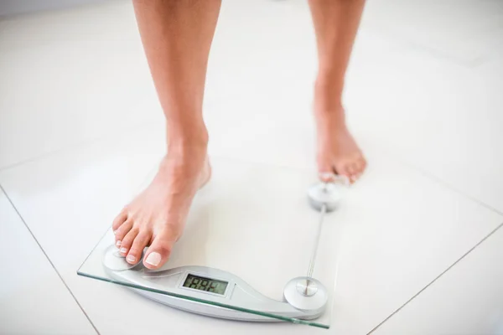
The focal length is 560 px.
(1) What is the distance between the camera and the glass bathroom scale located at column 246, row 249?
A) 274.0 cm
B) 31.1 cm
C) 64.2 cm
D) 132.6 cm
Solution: C
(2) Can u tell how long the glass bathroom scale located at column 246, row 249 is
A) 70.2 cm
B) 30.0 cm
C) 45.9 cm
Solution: B
